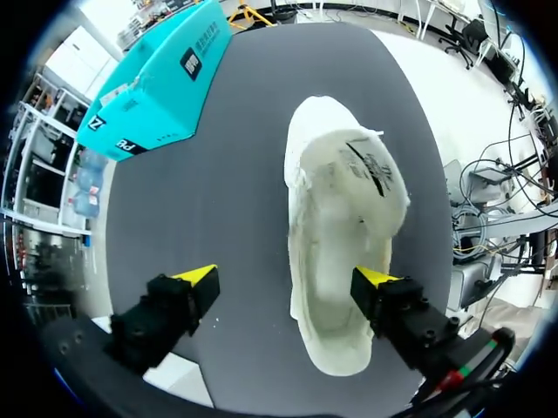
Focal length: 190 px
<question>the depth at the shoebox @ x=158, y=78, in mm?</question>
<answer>~164 mm.</answer>
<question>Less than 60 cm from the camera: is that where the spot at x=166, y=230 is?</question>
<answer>Yes.</answer>
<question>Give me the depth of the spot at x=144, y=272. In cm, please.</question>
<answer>~24.9 cm.</answer>
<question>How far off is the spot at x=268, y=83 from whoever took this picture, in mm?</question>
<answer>~278 mm.</answer>
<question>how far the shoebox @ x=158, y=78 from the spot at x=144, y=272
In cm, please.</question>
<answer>~32.2 cm.</answer>
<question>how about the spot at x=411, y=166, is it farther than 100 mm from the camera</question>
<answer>Yes.</answer>
